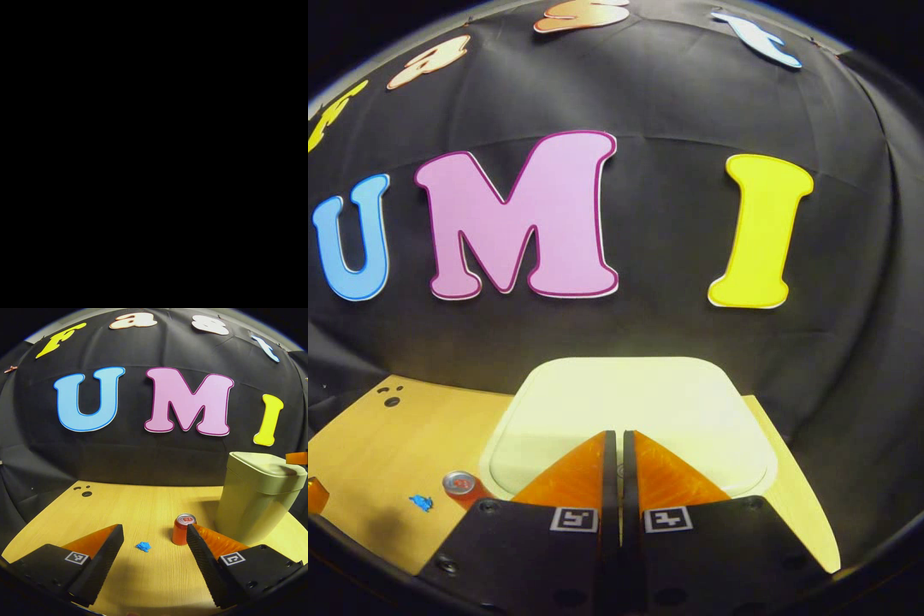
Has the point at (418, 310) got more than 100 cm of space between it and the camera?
No.
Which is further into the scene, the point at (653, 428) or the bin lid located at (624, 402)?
bin lid located at (624, 402)
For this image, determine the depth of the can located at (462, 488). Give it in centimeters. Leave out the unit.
24.8
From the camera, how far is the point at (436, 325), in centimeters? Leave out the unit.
49.6
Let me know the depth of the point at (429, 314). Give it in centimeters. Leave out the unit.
48.0
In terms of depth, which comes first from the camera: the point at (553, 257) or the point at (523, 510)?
point at (523, 510)
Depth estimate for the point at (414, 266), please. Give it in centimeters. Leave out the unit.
42.2
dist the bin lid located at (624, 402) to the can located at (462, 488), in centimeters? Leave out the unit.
28.1
